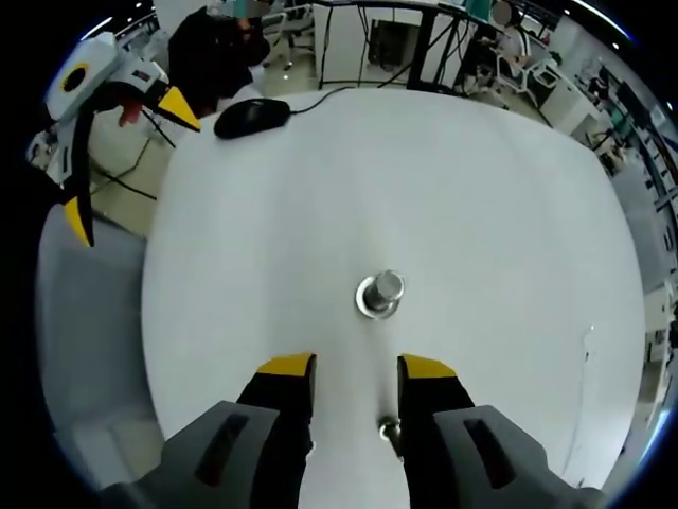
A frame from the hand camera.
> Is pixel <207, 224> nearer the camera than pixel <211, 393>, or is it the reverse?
pixel <211, 393>
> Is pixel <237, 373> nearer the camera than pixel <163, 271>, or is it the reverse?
pixel <237, 373>
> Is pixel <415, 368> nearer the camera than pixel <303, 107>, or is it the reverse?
pixel <415, 368>
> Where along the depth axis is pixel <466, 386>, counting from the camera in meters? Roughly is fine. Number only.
0.16
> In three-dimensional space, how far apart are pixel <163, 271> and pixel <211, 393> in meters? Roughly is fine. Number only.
0.14
